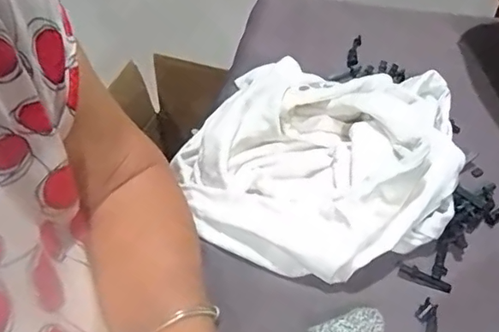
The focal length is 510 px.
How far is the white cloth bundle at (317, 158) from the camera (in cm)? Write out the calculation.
Edges: (170, 163), (464, 163)
Actual size ≈ 21.7 cm
Size in pixels = 464 - 170 = 294 px
Distance from the camera = focal length × actual size / size in pixels = 510 × 21.7 / 294 = 37.6 cm
